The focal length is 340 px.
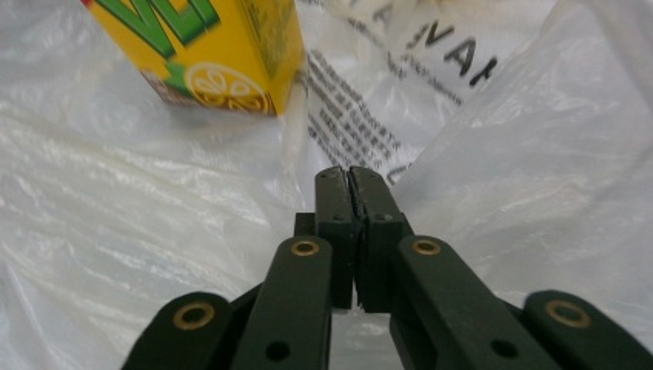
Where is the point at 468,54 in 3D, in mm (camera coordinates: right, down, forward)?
(62, -56, 143)

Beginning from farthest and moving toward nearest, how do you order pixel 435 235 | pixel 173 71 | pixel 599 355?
pixel 173 71
pixel 435 235
pixel 599 355

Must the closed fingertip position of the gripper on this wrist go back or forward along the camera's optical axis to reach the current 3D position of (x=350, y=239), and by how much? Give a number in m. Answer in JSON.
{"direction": "back", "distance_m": 0.033}

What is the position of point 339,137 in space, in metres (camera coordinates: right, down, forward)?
(0.006, -0.020, 0.141)

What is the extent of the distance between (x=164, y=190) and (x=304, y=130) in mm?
66

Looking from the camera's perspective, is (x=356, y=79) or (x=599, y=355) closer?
(x=599, y=355)

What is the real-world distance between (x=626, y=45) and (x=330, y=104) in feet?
0.417

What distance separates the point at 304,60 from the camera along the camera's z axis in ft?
0.534

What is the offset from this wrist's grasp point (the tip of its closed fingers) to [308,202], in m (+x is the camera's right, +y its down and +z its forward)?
(-0.016, 0.001, 0.021)

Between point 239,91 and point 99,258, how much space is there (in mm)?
89

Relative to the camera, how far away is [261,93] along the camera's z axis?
139mm

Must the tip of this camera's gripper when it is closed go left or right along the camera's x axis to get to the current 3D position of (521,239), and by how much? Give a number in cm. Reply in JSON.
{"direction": "right", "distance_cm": 6.0}

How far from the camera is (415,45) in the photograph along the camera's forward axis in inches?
5.95

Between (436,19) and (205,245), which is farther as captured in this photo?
(436,19)

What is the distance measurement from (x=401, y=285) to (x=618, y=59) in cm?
14.6

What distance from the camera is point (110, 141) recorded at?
6.40 inches

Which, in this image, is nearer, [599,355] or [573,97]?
[599,355]

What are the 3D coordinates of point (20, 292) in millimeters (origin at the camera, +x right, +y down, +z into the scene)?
(-121, 43, 132)

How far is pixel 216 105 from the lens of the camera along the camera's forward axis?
0.154 meters

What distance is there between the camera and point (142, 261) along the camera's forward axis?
0.432 ft

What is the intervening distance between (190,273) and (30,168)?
10.7 cm

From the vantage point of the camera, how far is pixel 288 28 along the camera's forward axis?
0.460 ft

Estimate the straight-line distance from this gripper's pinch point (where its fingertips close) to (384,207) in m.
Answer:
0.030

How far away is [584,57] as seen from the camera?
0.140 metres

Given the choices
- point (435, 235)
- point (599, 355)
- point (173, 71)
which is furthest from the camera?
point (173, 71)

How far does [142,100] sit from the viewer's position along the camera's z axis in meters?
0.170
